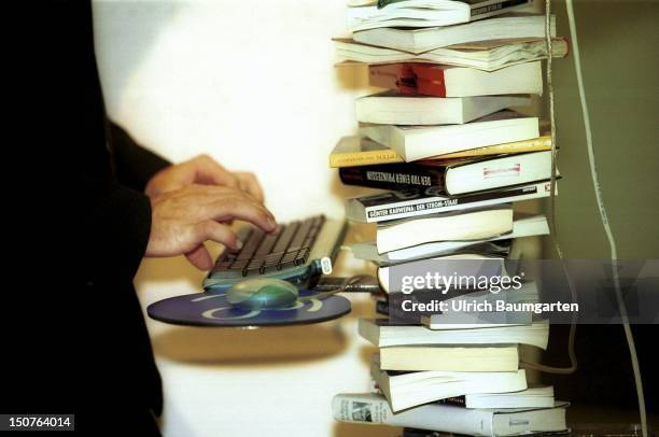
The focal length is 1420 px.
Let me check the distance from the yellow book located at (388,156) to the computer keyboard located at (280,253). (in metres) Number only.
0.17
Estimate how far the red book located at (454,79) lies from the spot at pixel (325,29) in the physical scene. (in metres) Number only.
0.46
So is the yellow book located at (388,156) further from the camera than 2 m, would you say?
no
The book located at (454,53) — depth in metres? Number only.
1.33
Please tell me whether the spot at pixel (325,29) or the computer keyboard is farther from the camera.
spot at pixel (325,29)
